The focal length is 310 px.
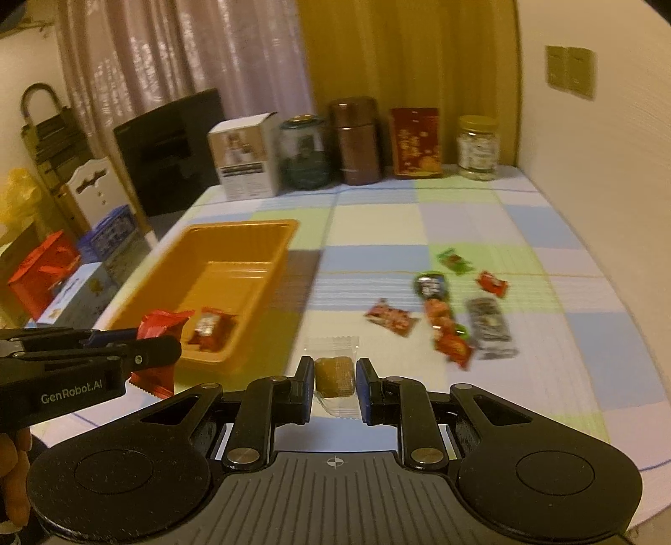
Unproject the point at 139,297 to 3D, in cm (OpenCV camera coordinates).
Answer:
(-28.0, 1.2, 38.4)

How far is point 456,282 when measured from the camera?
0.40 m

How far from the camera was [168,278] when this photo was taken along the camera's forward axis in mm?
441

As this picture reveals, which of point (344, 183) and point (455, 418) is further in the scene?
point (344, 183)

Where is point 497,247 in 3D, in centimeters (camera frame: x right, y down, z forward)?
(25.6, -6.6, 44.6)

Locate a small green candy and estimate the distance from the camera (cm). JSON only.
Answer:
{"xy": [453, 260], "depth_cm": 42.0}

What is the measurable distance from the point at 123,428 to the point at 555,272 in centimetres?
50.3

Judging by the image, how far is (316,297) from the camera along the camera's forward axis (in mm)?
424

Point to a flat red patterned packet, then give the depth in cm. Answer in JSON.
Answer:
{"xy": [390, 316], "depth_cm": 36.3}

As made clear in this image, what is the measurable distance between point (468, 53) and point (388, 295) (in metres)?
0.61

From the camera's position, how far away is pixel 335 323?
1.259 feet

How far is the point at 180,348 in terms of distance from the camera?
193 millimetres

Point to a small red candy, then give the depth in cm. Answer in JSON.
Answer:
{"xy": [493, 283], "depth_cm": 36.9}

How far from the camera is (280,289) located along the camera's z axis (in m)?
0.45

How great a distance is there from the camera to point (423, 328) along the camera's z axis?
35.4 centimetres

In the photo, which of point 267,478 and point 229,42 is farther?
point 229,42

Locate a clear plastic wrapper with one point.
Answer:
(334,371)

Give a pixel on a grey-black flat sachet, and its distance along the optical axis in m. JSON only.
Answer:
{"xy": [489, 320], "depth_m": 0.317}

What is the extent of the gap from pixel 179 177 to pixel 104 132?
1411mm

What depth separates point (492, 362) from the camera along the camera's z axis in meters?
0.30

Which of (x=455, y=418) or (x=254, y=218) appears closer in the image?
(x=455, y=418)

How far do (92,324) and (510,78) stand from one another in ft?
4.32
